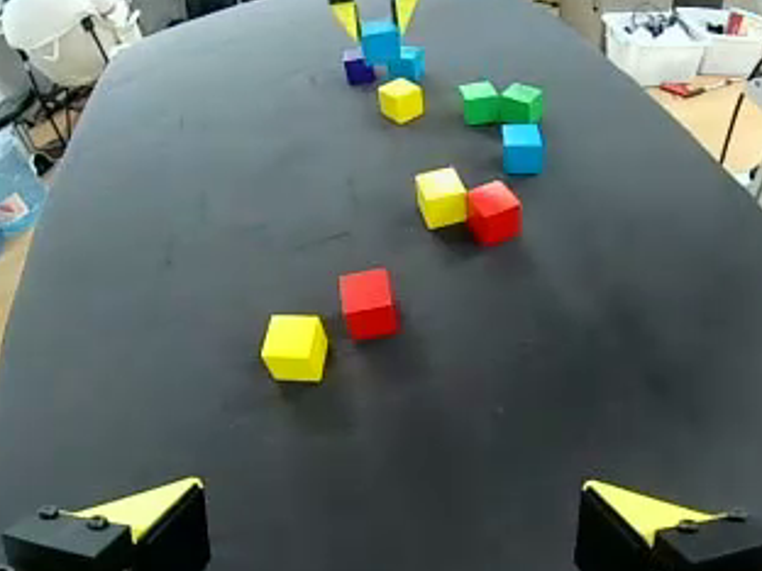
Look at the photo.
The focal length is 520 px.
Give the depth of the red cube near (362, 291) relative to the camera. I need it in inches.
12.6 in

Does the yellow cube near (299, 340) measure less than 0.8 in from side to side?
nope

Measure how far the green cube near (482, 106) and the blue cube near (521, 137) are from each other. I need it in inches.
2.9 in

